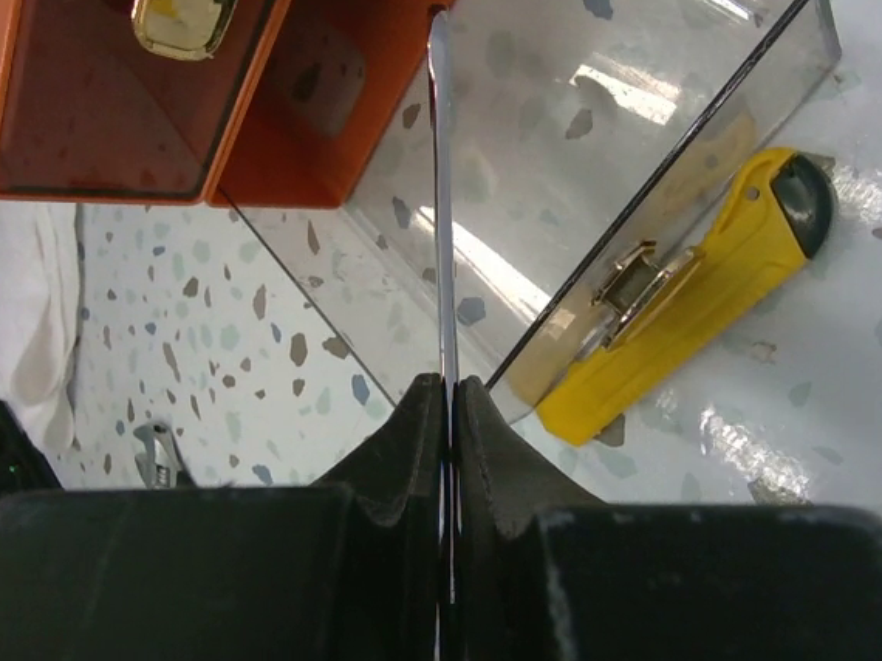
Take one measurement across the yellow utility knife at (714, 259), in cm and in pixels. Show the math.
Actual span ≈ 12.3 cm
Endpoints: (539, 404), (822, 171)
Span in the image = √((822 - 539)² + (404 - 171)²) = 367 px
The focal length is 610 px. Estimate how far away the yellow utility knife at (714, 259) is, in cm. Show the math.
Depth = focal length × actual span / span in the image = 610 × 12.3 / 367 = 20.4 cm
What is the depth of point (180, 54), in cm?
17.7
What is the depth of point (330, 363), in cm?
31.8
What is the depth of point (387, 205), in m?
0.282
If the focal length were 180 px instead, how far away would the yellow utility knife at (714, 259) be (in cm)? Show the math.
Depth = focal length × actual span / span in the image = 180 × 12.3 / 367 = 6.0 cm
